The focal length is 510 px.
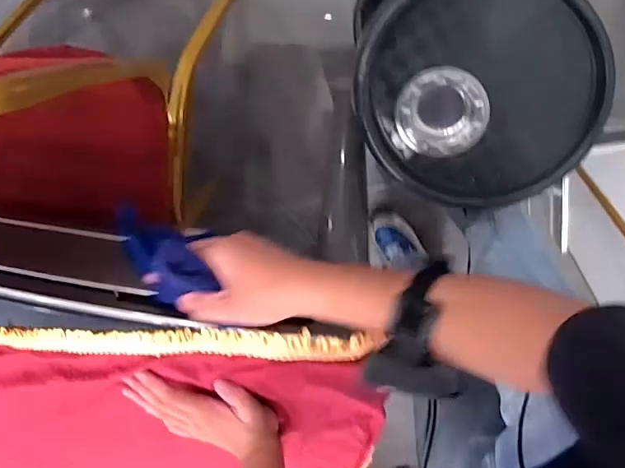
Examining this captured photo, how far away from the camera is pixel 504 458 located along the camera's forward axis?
1.791 feet

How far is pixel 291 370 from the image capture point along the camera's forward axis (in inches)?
18.43

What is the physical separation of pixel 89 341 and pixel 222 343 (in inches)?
5.48

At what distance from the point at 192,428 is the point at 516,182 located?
1.891 feet

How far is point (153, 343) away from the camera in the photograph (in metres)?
0.46

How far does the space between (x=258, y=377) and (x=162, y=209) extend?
14.57 inches

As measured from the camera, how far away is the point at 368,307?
46.3 centimetres

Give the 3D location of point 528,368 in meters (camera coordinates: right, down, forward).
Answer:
(0.144, 0.092, 0.312)

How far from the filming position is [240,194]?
1149 mm

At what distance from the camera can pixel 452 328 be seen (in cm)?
36.0

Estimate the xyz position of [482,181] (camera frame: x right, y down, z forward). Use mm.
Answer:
(258, -82, 744)

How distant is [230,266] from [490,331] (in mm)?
223

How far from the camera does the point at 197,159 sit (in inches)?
40.64

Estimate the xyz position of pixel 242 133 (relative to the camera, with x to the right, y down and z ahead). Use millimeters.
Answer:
(-167, -231, 1156)

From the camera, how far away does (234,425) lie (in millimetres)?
499

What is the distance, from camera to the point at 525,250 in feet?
2.42
